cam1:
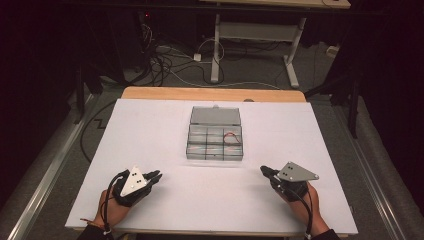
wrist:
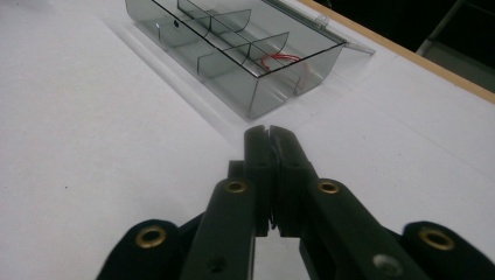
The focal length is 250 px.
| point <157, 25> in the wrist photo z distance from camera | 0.229 meters. |
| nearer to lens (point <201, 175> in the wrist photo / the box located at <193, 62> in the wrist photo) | Point <201, 175> in the wrist photo. |
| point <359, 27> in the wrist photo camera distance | 0.452 meters. |
